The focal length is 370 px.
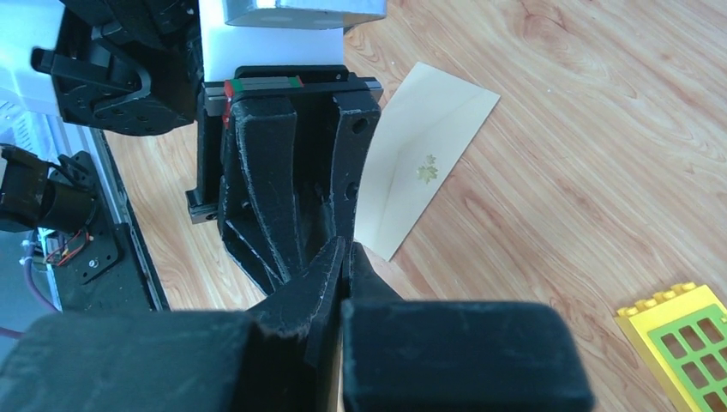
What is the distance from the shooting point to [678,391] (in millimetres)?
276

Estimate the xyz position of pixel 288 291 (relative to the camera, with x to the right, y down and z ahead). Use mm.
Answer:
(-17, 21, 90)

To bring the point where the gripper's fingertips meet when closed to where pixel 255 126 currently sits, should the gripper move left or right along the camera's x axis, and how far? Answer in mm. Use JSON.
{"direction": "left", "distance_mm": 31}

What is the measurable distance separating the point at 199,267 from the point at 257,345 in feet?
1.48

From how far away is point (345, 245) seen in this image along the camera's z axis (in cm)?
13.6

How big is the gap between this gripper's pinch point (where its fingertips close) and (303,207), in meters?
0.05

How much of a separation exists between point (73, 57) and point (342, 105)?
164 mm

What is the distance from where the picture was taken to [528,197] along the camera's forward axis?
0.37 metres

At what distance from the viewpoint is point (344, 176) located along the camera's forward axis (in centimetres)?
16.7

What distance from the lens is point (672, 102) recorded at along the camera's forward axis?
35.9 centimetres

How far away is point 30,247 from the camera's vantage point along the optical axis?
0.53 meters

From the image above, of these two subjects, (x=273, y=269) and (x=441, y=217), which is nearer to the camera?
(x=273, y=269)

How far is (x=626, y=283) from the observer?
328 millimetres

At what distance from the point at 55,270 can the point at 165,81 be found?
0.45 metres

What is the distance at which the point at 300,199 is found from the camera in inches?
7.43

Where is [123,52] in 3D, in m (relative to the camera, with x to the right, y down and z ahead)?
(-0.125, -0.079, 0.191)

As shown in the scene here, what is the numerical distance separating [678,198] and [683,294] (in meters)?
0.10

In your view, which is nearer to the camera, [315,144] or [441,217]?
[315,144]

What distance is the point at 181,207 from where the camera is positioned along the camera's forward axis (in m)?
0.48

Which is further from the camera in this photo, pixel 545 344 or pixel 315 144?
pixel 315 144

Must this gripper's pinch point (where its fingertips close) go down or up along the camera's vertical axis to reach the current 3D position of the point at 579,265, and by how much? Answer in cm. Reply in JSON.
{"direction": "down", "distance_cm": 4.0}

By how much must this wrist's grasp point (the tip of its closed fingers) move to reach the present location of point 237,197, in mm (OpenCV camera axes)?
(-51, -21, 24)

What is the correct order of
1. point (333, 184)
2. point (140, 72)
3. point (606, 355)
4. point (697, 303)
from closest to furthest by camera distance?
1. point (333, 184)
2. point (140, 72)
3. point (697, 303)
4. point (606, 355)

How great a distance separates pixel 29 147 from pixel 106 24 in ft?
1.92

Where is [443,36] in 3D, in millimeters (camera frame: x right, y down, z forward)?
(103, -205, 449)

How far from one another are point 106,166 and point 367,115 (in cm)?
53.9

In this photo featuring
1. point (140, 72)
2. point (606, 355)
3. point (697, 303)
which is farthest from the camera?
point (606, 355)
